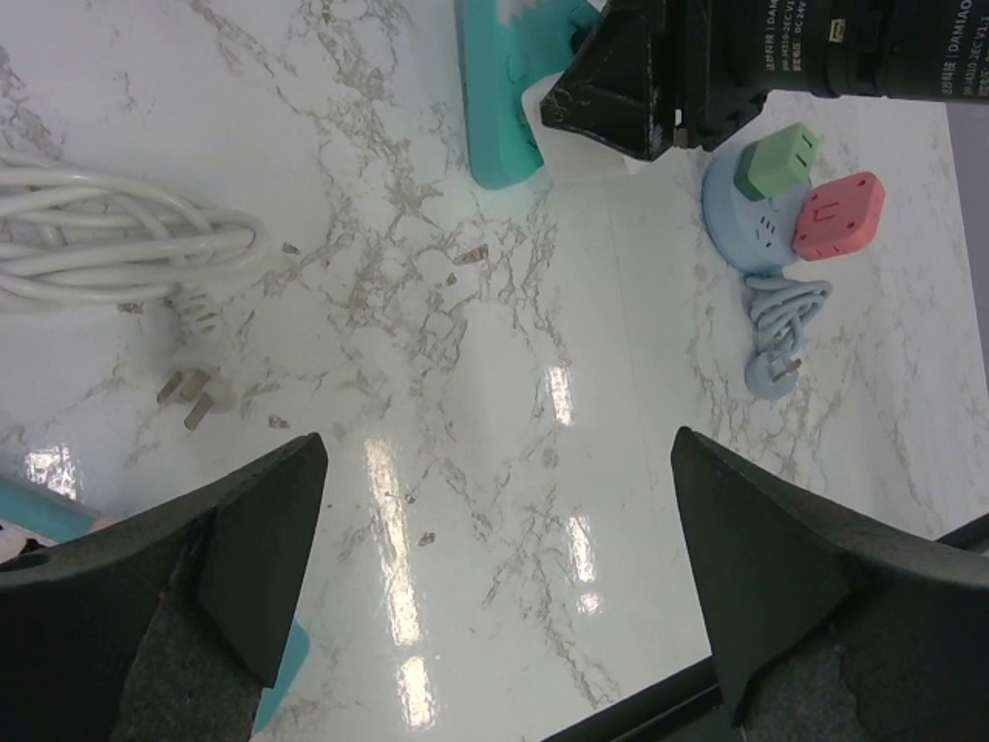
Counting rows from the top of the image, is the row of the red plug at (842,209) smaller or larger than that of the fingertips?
smaller
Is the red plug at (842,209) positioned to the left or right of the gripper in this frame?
right
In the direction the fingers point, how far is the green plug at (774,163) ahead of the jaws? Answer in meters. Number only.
0.296
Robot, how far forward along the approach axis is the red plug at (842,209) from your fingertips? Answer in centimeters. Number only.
29.3
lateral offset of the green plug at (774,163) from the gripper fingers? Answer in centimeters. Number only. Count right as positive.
+19.0
